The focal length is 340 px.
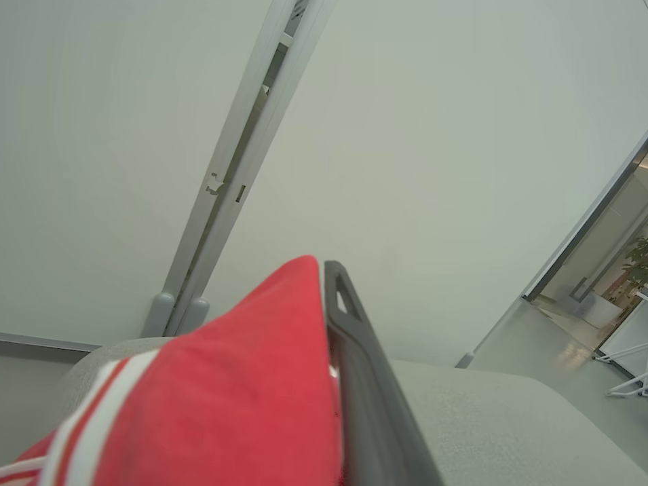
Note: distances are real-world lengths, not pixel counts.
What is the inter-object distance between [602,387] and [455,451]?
2396 millimetres

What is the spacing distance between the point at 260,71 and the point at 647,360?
3128mm

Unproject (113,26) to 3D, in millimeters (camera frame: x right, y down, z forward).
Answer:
(-294, -304, 470)

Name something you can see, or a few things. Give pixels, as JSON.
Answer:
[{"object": "red cloth", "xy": [226, 406]}]

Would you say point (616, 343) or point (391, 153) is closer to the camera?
point (391, 153)

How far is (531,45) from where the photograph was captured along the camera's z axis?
0.702 meters

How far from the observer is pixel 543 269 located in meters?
1.020

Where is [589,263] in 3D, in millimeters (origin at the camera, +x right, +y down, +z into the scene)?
(2657, 201, 3416)

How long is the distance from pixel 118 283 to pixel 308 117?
46.8 centimetres

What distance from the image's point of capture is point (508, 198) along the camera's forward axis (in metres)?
0.857

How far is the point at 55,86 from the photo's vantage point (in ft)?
1.549

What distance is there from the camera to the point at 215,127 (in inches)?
22.71

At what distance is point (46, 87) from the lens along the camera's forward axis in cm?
46.9

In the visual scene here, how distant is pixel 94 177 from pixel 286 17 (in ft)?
1.310

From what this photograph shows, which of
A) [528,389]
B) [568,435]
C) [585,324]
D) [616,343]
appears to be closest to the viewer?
[568,435]

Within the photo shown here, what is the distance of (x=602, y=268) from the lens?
3445 millimetres

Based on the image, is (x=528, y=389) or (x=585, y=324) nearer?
(x=528, y=389)

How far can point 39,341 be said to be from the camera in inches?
23.72
